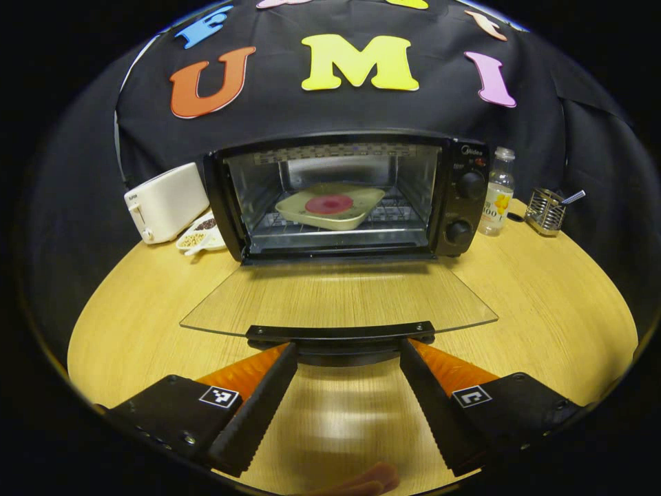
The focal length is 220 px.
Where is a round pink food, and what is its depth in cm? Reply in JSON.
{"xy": [330, 204], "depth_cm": 34.9}
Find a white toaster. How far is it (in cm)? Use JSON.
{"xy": [169, 202], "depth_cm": 36.3}
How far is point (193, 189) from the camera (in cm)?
46.3
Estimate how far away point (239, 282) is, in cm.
29.5
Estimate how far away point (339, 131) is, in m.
0.207
